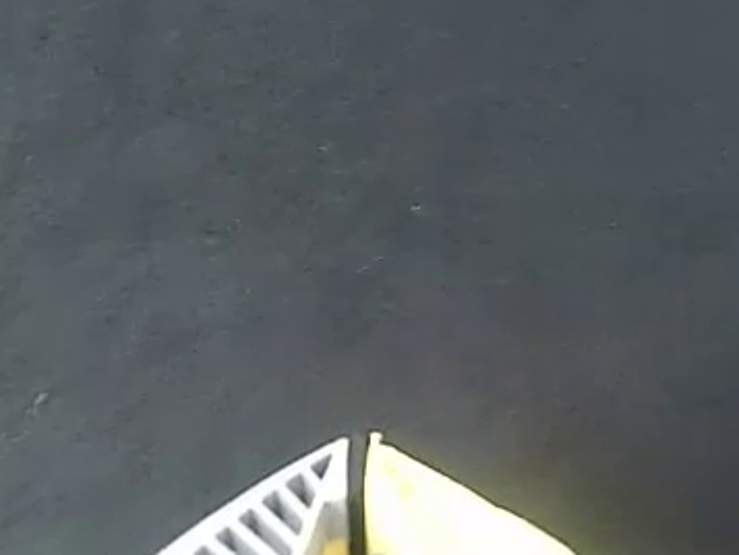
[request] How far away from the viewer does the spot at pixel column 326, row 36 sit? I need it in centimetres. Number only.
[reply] 26
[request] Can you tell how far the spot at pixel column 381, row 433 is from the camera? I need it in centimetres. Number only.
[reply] 21
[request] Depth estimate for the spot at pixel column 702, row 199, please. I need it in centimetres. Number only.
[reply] 23
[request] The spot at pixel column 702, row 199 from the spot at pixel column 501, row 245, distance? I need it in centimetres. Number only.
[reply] 5
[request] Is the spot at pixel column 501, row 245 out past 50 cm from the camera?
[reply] no
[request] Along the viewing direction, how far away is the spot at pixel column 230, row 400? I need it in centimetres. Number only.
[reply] 21
